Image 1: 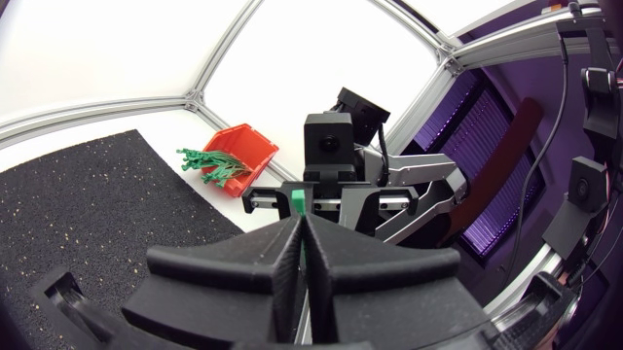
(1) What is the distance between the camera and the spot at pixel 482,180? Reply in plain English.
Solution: Looks like 168.3 centimetres.
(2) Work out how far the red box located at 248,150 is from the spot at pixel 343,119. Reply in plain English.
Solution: That's roughly 55.9 centimetres.
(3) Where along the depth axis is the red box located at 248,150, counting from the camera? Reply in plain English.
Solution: Maybe 70.6 centimetres.
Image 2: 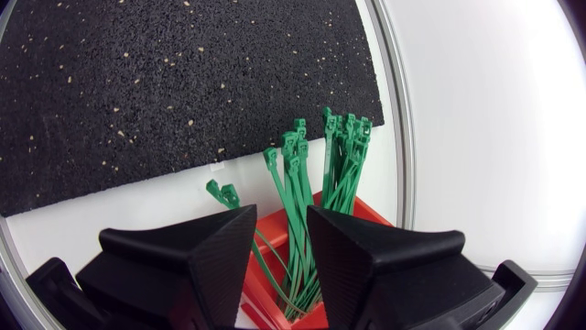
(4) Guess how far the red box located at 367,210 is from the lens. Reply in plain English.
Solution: 19.3 centimetres.
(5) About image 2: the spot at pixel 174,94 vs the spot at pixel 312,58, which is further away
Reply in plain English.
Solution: The spot at pixel 312,58 is deeper.
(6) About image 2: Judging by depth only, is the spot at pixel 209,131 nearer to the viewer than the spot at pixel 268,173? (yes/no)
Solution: yes
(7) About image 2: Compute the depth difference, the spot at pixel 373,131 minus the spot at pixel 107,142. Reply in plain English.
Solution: The gap is 23.6 centimetres.
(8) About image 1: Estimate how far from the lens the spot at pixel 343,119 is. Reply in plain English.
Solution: Its depth is about 18.9 centimetres.
